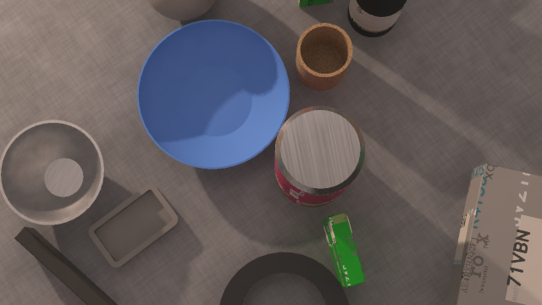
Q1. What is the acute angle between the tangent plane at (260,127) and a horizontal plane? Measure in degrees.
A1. Around 36°.

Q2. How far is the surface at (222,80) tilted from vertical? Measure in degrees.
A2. Around 90°.

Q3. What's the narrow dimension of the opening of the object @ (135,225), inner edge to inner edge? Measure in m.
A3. Around 0.034m.

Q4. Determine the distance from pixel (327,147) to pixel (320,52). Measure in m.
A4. Around 0.159m.

